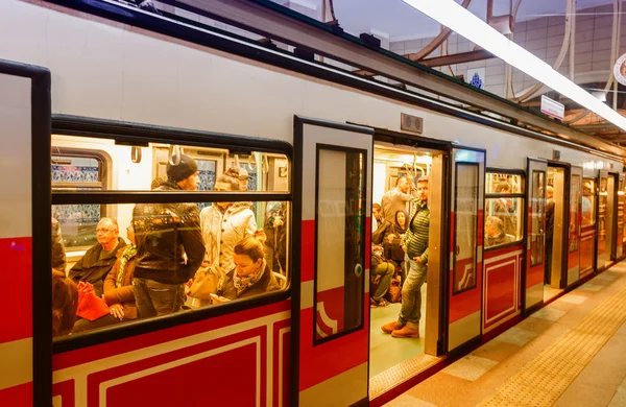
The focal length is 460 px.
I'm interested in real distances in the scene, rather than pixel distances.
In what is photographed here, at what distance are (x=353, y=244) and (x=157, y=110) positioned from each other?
1778mm

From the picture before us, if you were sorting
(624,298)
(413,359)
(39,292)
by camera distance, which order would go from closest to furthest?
1. (39,292)
2. (413,359)
3. (624,298)

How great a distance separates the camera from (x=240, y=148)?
265cm

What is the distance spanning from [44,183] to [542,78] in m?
3.60

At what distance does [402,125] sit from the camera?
12.8ft

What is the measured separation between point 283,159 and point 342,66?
14.0 feet

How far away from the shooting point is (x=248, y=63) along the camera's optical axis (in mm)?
2688

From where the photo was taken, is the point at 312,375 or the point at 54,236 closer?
the point at 54,236

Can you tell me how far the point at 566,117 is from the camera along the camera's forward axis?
835 cm

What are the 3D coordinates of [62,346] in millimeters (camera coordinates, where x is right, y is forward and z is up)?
(-1058, 1942, -605)

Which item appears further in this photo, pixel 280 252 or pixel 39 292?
pixel 280 252

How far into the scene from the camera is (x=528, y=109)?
5.82 meters

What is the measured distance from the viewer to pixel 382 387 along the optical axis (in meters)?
3.98

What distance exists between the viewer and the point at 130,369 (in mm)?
2182

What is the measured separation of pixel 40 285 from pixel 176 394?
94cm

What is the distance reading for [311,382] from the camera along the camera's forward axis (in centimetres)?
308

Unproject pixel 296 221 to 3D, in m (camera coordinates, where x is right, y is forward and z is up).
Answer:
(-0.10, 2.93, -0.12)

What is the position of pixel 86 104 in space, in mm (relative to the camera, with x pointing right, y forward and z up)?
(-982, 1993, 426)

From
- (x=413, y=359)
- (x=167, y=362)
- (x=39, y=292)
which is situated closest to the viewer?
(x=39, y=292)

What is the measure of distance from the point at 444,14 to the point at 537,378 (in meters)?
3.62

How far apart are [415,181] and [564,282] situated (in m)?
3.17

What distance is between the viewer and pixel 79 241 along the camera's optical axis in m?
3.30

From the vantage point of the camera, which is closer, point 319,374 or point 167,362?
point 167,362
